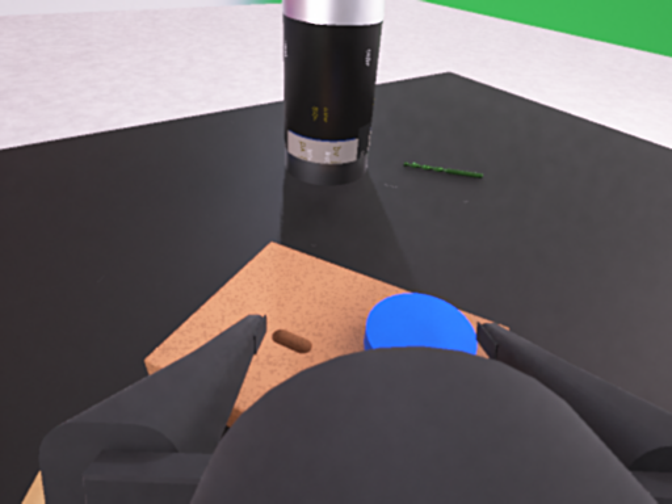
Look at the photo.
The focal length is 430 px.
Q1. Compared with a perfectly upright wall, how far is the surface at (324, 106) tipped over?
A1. 0°

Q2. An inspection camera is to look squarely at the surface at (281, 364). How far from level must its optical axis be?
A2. 90°

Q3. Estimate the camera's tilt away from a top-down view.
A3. 52°

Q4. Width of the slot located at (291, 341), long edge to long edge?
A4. 0.7 centimeters

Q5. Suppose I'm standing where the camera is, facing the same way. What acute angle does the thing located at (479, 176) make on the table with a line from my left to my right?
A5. 13°

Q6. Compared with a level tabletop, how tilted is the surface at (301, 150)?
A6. 90°

